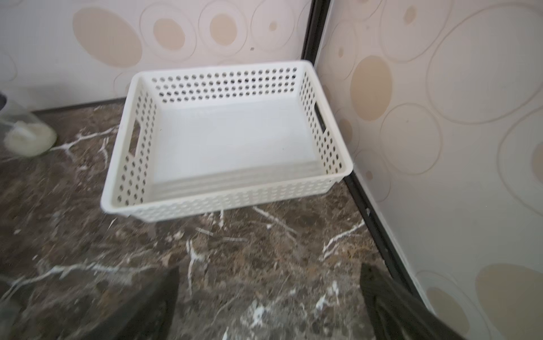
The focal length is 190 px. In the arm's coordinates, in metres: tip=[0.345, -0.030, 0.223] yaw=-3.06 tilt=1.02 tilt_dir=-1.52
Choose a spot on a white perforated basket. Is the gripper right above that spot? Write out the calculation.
White perforated basket: pixel (227, 139)
Spot straight below the gripper: (263, 289)
Gap right in the picture ≈ -0.081 m
Gap up in the picture ≈ 0.242 m
Picture right, in the arm's axes = (cos(yaw), sin(yaw)) = (cos(-3.06), sin(-3.06)) = (-0.997, -0.082)
Picture up, in the arm's axes = (-sin(yaw), cos(yaw)) = (0.082, -0.997)
Move = gap right × picture right + gap up × picture up = -0.081 × (-0.997, -0.082) + 0.242 × (0.082, -0.997) = (0.101, -0.235) m
Target = tip + move = (0.345, -0.030) + (0.101, -0.235) = (0.446, -0.265) m
Distance to move = √(0.101² + (-0.235)²) = 0.256 m
Lined up (within 0.02 m)? 0.256 ≥ 0.02, so no
